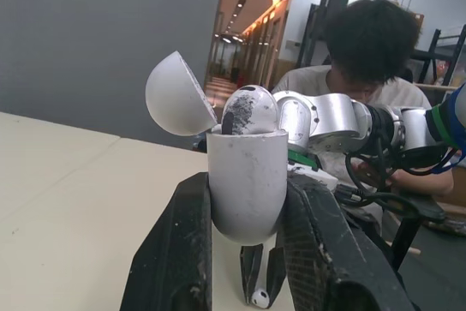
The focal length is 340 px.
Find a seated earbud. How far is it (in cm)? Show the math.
Pixel: (248, 110)
Opposite edges: (224, 110), (278, 110)
Span in the image = 278 - 224 = 54 px
Physical span ≈ 1.4 cm
Depth = focal length × physical span / span in the image = 340 × 1.4 / 54 = 8.8 cm
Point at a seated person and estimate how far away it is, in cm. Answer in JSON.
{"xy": [362, 44], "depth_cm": 79.8}
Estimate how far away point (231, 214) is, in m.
0.083
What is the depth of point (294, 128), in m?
0.324
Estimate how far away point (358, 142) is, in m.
0.362
